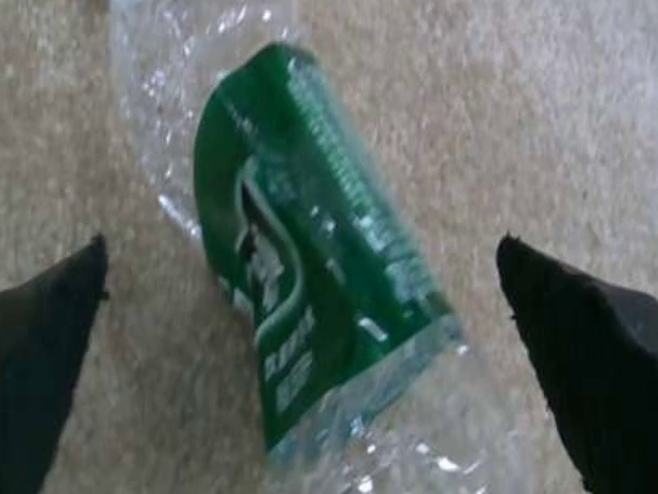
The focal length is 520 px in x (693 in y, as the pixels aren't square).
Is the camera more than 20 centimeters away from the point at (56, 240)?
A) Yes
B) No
B) No
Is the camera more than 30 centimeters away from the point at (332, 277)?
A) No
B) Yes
A) No
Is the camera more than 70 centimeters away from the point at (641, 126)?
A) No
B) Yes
A) No
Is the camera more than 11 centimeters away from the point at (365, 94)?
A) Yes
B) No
A) Yes
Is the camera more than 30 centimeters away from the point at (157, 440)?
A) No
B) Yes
A) No
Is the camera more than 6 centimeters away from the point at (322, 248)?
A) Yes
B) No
A) Yes
